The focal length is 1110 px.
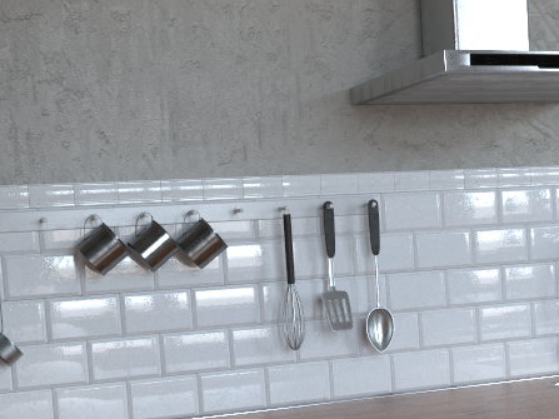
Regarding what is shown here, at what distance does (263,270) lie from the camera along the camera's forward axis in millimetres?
3183

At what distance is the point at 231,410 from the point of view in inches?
124

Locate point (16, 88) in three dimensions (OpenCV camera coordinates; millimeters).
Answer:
(-676, -311, 3081)

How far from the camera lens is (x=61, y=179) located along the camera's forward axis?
10.2 feet

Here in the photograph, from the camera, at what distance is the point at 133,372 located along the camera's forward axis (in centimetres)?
309

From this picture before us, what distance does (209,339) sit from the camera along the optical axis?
3139 millimetres

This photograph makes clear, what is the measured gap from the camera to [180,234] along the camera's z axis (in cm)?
313

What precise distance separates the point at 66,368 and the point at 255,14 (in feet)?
3.65

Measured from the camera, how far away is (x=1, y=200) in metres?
3.02

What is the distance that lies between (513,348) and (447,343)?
0.74 ft

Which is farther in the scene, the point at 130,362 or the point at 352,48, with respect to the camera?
the point at 352,48

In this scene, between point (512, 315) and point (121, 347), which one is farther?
point (512, 315)

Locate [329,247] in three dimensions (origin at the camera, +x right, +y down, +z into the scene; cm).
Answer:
(14, 11, 317)

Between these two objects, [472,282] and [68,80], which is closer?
[68,80]

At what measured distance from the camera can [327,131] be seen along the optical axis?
10.8 ft

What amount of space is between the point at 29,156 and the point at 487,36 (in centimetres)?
129

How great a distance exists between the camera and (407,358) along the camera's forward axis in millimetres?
3283

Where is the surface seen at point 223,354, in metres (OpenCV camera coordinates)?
(-0.16, 0.41, 3.15)

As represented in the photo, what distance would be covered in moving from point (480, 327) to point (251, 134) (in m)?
0.90

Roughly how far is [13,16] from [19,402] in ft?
3.30

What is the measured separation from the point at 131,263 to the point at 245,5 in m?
0.79
